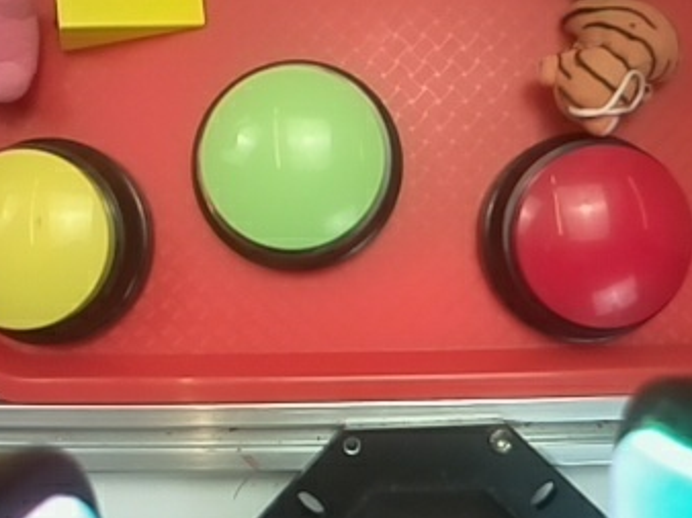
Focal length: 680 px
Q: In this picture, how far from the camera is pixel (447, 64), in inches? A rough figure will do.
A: The depth is 12 inches.
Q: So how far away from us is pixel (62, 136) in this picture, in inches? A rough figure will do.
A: Roughly 12 inches from the viewpoint.
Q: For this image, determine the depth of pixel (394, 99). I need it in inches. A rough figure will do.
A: It's about 12 inches away.
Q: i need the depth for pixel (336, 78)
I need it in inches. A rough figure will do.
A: Pixel (336, 78) sits about 11 inches away.
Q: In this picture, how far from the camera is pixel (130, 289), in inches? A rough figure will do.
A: Maybe 11 inches.
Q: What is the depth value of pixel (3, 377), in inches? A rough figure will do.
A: About 11 inches.
